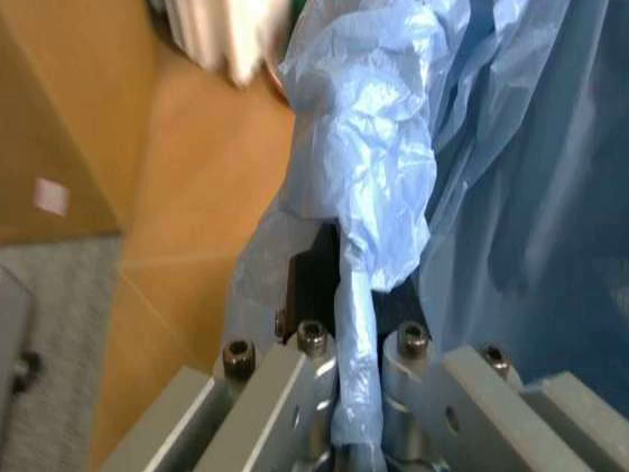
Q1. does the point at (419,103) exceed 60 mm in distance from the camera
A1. Yes.

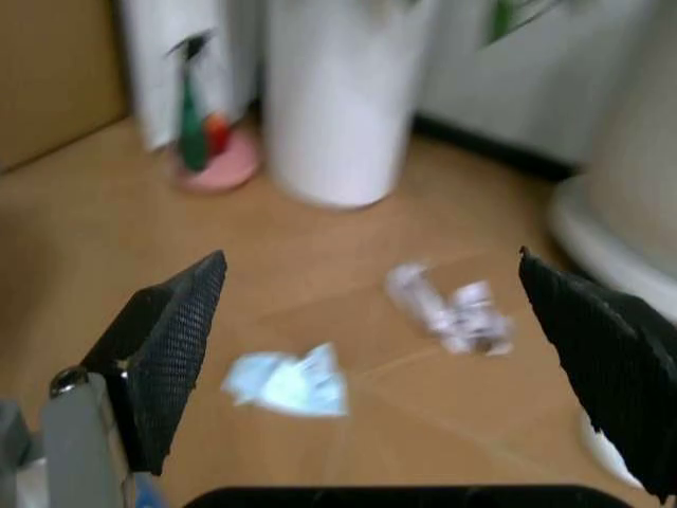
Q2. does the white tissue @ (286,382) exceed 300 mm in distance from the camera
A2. Yes.

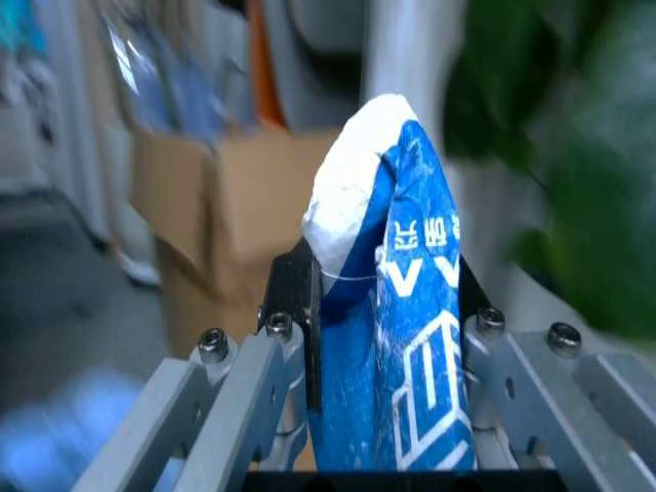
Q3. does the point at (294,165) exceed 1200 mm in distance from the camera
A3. No.

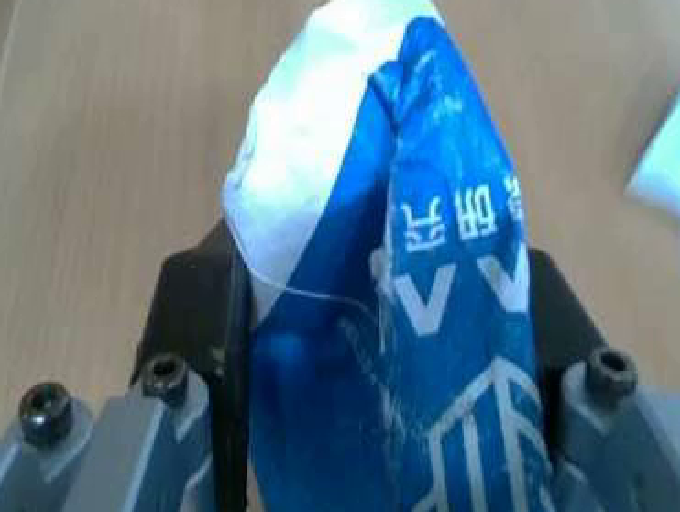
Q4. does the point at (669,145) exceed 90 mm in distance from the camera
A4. Yes.

